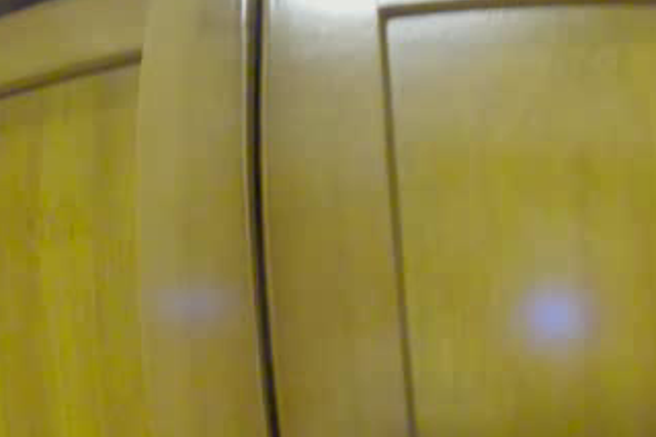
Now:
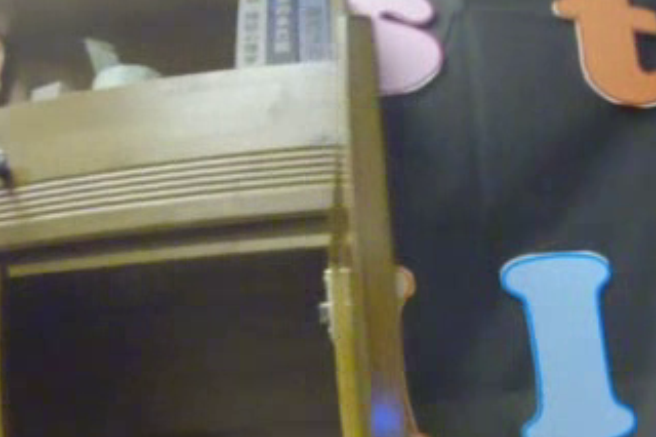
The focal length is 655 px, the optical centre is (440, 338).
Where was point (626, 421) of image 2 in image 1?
out of view
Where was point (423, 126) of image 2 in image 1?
out of view
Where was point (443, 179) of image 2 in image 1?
out of view
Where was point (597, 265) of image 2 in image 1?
out of view
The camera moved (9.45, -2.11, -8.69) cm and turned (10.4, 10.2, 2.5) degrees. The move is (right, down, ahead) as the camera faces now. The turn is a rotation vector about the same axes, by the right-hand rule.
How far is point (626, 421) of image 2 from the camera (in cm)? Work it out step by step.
Same point in image 1: out of view, so can't triangulate
Depth ≈ 65.5 cm
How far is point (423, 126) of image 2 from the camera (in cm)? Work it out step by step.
Same point in image 1: out of view, so can't triangulate
Depth ≈ 68.5 cm
